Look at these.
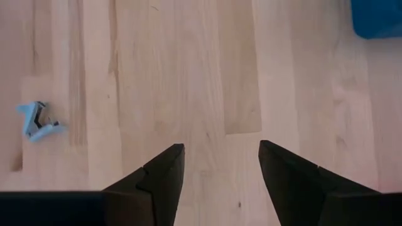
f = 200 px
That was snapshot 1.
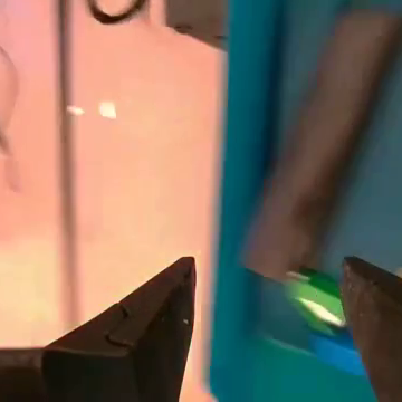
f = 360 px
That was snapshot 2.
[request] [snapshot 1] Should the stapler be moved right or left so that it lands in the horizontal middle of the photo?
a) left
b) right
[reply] b
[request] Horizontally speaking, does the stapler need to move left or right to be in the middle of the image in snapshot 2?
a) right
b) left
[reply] b
